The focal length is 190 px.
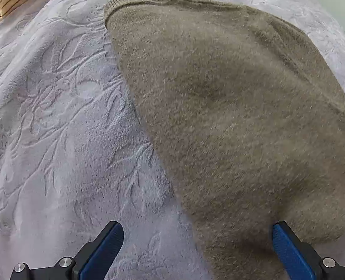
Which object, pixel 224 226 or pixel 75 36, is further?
pixel 75 36

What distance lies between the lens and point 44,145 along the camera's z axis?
0.13 metres

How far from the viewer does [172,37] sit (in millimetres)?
127

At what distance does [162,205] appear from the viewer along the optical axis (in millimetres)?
131

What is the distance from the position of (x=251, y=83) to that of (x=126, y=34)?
0.11m

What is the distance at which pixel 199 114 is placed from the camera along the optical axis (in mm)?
118

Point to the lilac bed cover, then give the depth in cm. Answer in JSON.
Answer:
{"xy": [44, 145], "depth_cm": 13.3}

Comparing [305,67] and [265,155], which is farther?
[305,67]

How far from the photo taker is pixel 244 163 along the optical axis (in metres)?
0.11

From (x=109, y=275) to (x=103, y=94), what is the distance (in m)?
0.14

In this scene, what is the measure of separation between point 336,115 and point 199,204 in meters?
0.17

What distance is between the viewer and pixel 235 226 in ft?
0.34

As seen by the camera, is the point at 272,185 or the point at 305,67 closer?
the point at 272,185

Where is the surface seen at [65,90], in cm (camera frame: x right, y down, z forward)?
(-9.9, -4.9, 14.9)

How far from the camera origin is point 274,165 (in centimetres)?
10.9

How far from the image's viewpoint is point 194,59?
12.2 centimetres

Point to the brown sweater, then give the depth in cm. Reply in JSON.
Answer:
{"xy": [241, 120], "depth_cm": 12.1}

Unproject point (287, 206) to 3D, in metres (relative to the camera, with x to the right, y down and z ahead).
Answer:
(0.081, 0.045, 0.108)

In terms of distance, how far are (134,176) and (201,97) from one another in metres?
0.07
